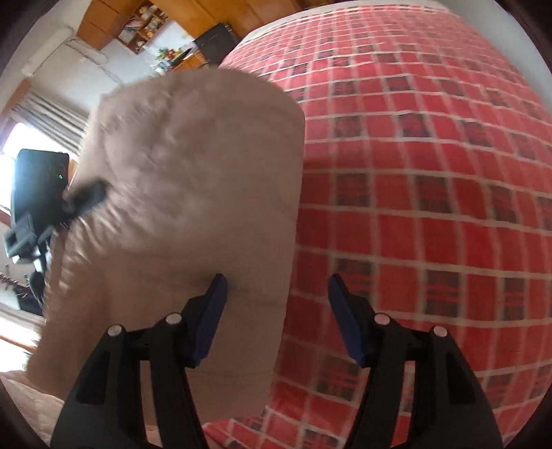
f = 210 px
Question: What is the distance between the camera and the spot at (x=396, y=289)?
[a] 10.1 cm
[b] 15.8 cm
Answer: b

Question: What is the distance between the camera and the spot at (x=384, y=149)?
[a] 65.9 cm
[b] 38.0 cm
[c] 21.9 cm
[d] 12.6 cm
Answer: c

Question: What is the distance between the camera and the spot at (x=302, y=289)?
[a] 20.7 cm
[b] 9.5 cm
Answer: a

